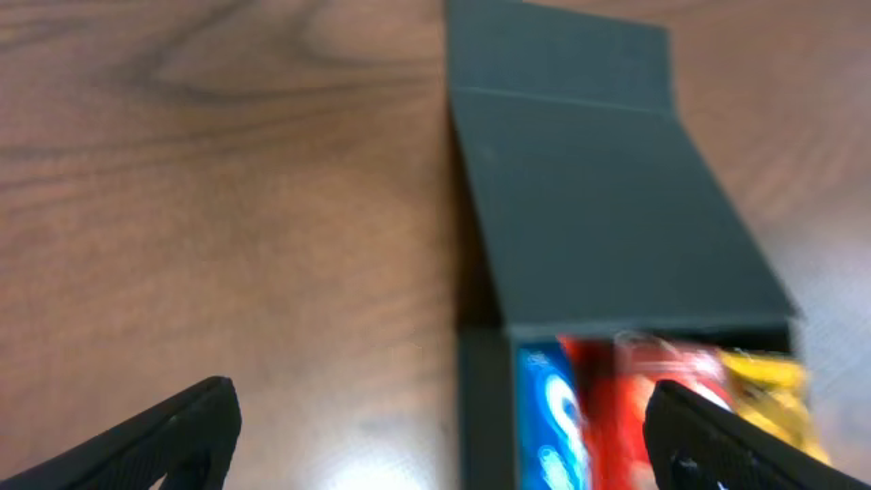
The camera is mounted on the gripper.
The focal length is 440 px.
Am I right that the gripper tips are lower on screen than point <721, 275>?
Yes
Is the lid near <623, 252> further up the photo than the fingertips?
Yes
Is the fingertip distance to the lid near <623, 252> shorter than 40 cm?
Yes
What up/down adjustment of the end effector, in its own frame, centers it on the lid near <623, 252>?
4.6 cm down
